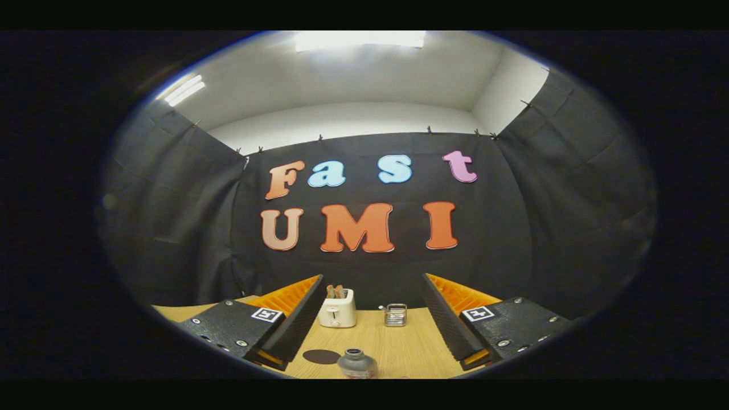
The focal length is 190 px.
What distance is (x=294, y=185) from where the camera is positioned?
1.075m

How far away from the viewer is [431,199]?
0.978 meters

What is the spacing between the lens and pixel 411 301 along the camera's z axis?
83.9 centimetres

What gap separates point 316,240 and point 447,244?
2.286 ft

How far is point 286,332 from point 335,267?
91.1 centimetres

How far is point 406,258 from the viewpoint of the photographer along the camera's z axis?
906mm

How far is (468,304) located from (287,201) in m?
1.121

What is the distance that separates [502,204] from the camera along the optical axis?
3.059ft

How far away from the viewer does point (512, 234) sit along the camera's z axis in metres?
0.874

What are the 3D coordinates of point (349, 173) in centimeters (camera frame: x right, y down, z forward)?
(-12.5, -26.3, 106.4)

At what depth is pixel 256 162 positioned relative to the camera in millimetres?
1155

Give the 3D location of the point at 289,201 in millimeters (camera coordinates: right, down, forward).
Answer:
(-487, -74, 1045)

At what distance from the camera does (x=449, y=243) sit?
2.985 ft

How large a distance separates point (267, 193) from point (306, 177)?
29.1 centimetres
